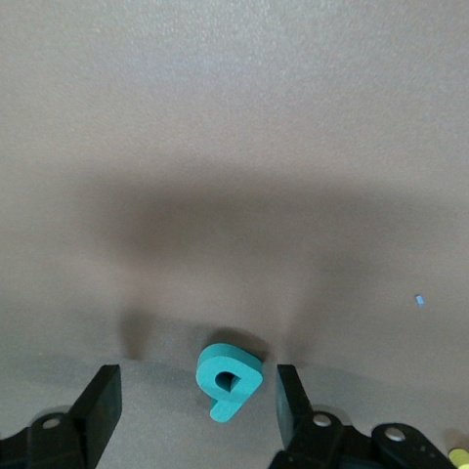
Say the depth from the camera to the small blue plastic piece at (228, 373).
Its depth is about 15.9 centimetres.

